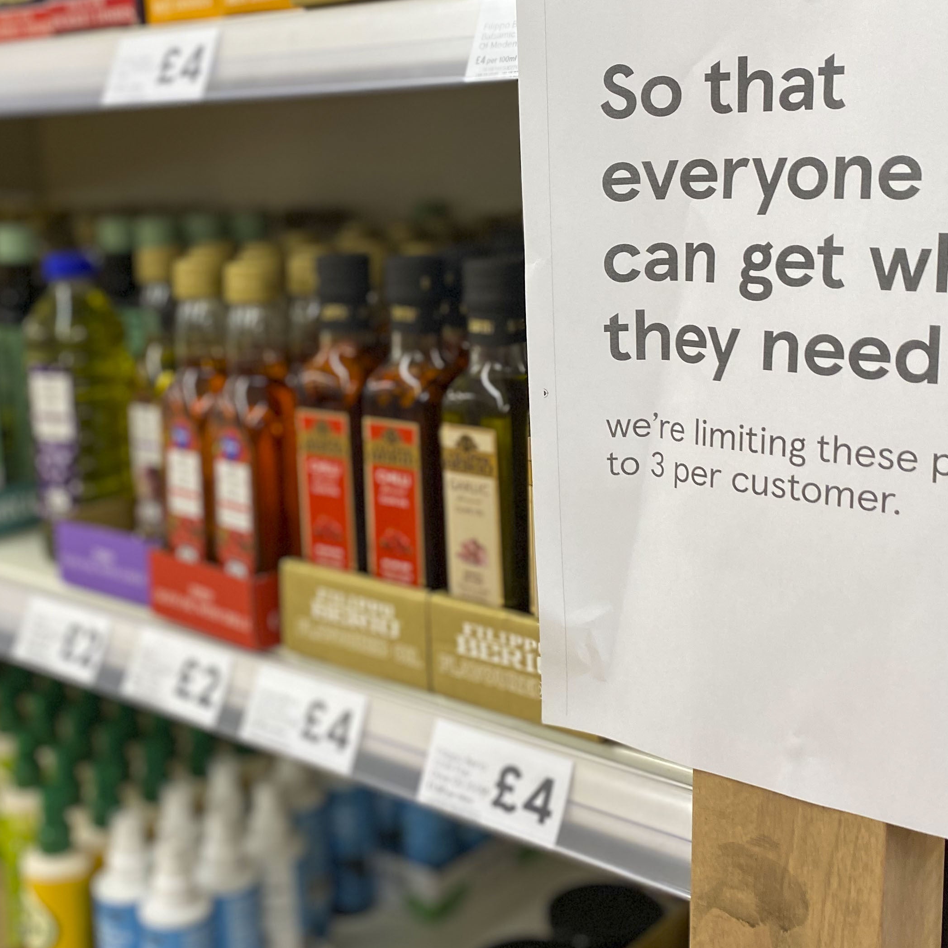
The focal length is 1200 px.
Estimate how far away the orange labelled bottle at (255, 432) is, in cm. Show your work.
Endpoints: (249, 249), (249, 575)
Physical size: about 29.5 cm
Apparent size = 575 - 249 = 326 px
Distance from the camera = focal length * physical size / apparent size = 1200 * 29.5 / 326 = 108.6 cm
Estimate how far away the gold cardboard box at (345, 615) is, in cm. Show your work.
Endpoints: (281, 604), (428, 640)
Physical size: about 12.4 cm
Apparent size = sqrt((428 - 281)^2 + (640 - 604)^2) = 151 px
Distance from the camera = focal length * physical size / apparent size = 1200 * 12.4 / 151 = 98.5 cm
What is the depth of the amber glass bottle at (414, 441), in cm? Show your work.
Endpoints: (416, 255), (397, 584)
Physical size: about 26.4 cm
Apparent size = sqrt((416 - 397)^2 + (584 - 255)^2) = 330 px
Distance from the camera = focal length * physical size / apparent size = 1200 * 26.4 / 330 = 96.0 cm
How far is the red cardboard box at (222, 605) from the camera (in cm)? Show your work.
Endpoints: (150, 589), (279, 613)
Physical size: about 11.6 cm
Apparent size = sqrt((279 - 150)^2 + (613 - 589)^2) = 131 px
Distance from the camera = focal length * physical size / apparent size = 1200 * 11.6 / 131 = 106.3 cm
